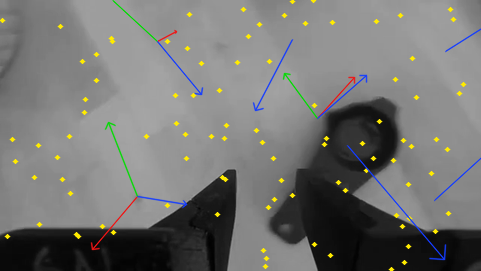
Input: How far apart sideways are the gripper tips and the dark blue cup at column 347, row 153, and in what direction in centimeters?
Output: 7.2 centimeters right
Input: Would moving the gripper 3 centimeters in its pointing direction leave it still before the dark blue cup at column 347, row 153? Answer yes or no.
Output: yes
